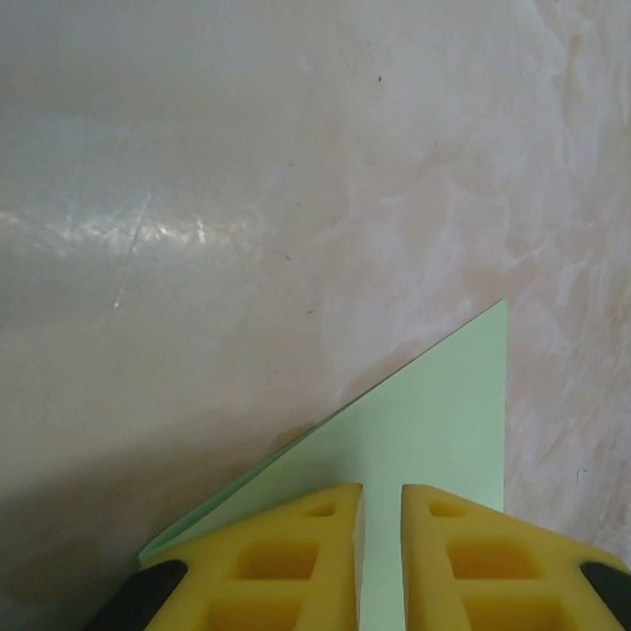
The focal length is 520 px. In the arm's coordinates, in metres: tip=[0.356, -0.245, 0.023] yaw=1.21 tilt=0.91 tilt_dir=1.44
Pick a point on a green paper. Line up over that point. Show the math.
Green paper: at (429, 426)
Going straight down, the gripper lands at: (349, 492)
Offset right in the image: about 0.026 m
Offset up in the image: about 0.003 m
Image right, in the arm's axes = (cos(yaw), sin(yaw)) = (cos(1.21), sin(1.21)) = (0.353, 0.936)
Image up, in the arm's axes = (-sin(yaw), cos(yaw)) = (-0.936, 0.353)
Move = offset right * image right + offset up * image up = 0.026 * (0.353, 0.936) + 0.003 * (-0.936, 0.353) = (0.006, 0.025) m
Target = tip + move = (0.356, -0.245) + (0.006, 0.025) = (0.362, -0.220) m
Distance to move = sqrt(0.006^2 + 0.025^2) = 0.026 m
Lined up before moving (within 0.02 m)? 0.026 >= 0.02, so no
